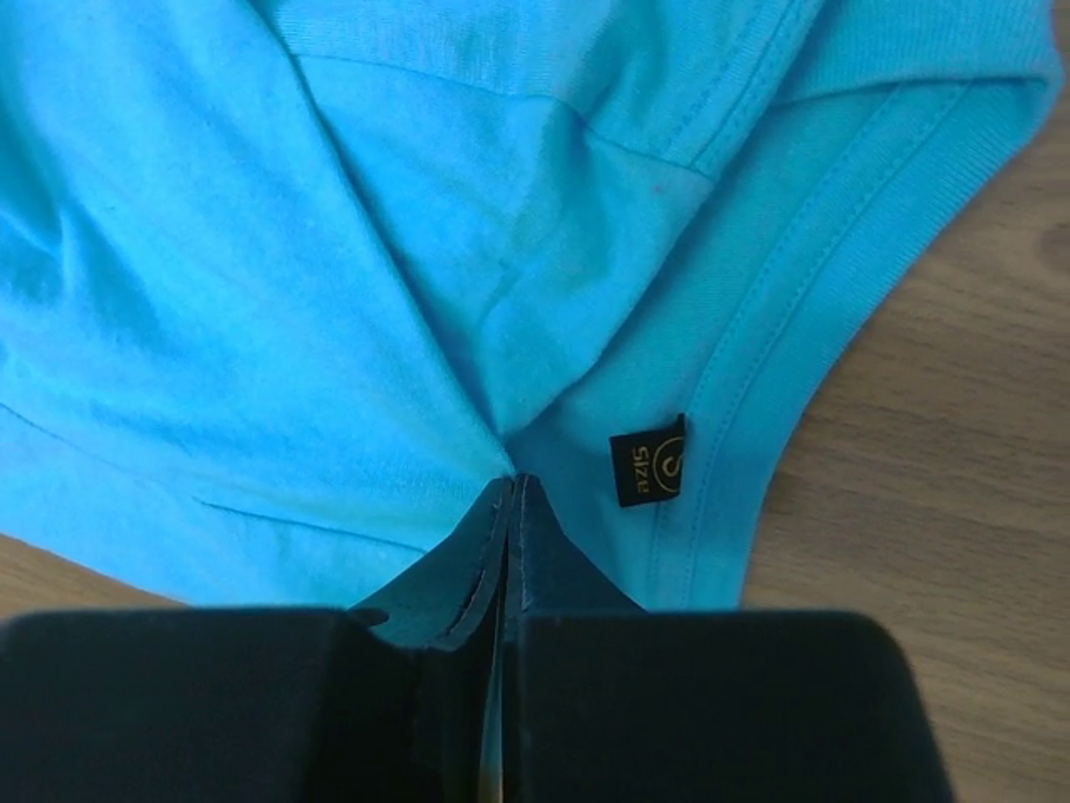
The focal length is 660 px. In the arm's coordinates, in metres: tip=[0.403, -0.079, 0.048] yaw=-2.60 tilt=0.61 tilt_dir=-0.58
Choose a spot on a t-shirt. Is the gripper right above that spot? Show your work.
T-shirt: at (351, 263)
Where the gripper would land: (536, 463)
Gap right in the picture ≈ -0.043 m
Gap up in the picture ≈ 0.048 m
Picture right, in the arm's axes = (cos(yaw), sin(yaw)) = (cos(-2.60), sin(-2.60)) = (-0.857, -0.516)
Picture up, in the arm's axes = (-sin(yaw), cos(yaw)) = (0.516, -0.857)
Move = gap right × picture right + gap up × picture up = -0.043 × (-0.857, -0.516) + 0.048 × (0.516, -0.857) = (0.062, -0.019) m
New position = tip + move = (0.403, -0.079) + (0.062, -0.019) = (0.465, -0.098) m
Distance to move = √(0.062² + (-0.019)²) = 0.065 m
Lined up (within 0.02 m)? 0.065 ≥ 0.02, so no
